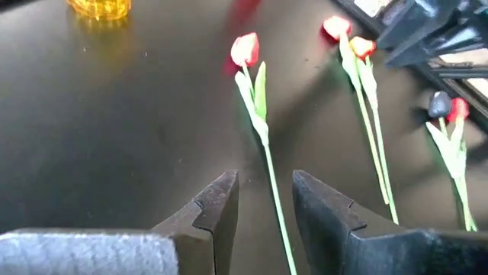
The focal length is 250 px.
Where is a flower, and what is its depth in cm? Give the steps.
Position in the image: (245, 50)
Endpoints: (231, 49), (258, 49)
Apparent size = 258 - 231 = 27 px
True size ≈ 3.6 cm
Depth = focal length × true size / apparent size = 250 × 3.6 / 27 = 33.3 cm
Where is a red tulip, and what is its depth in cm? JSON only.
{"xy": [460, 109], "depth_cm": 44.4}
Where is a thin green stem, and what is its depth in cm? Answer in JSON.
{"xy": [282, 224], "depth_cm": 26.2}
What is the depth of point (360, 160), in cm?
34.0
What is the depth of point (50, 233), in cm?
3.4
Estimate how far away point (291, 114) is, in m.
0.33
